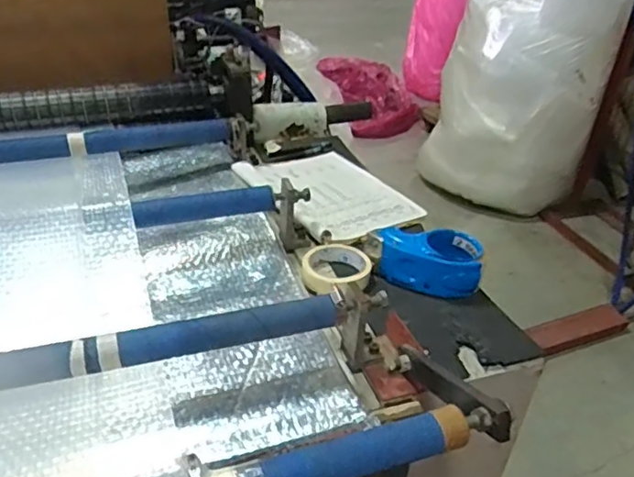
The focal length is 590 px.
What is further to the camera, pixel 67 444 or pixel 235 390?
pixel 235 390

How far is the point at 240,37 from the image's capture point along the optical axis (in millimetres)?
1217

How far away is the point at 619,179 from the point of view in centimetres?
251.6

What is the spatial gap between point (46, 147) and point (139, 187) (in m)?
0.159

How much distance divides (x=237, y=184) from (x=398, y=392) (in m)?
0.524

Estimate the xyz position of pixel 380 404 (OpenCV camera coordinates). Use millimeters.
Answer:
(71, 189, 649)

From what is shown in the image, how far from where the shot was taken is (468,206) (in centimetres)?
260.7

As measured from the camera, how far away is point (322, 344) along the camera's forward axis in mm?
689

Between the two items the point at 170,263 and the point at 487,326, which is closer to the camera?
the point at 487,326

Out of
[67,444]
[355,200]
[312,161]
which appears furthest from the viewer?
[312,161]

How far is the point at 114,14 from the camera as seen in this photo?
1141 millimetres

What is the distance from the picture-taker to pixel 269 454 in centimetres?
57.3

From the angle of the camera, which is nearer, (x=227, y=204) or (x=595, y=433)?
(x=227, y=204)

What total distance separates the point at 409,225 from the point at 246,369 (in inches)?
16.38

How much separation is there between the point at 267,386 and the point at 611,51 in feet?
6.509

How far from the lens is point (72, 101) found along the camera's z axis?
42.25 inches

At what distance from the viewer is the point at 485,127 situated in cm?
245.0

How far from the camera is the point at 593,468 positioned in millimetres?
1463

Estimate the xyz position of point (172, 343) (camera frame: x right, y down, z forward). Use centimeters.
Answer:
(-14.4, 10.5, 57.2)

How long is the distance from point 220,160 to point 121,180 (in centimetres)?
27.3

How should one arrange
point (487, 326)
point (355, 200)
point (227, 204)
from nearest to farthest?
point (487, 326) → point (227, 204) → point (355, 200)

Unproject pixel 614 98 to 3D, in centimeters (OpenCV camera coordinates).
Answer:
(117.1, -53.7, 245.5)

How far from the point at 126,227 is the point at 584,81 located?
198.3 cm
